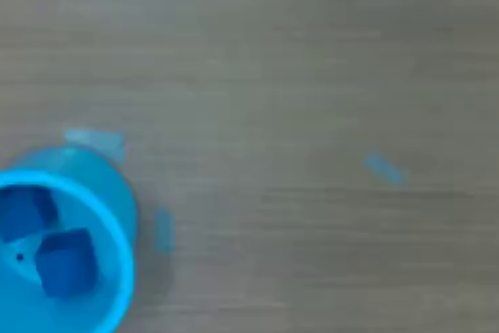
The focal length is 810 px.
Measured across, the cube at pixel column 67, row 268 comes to 3.2cm.
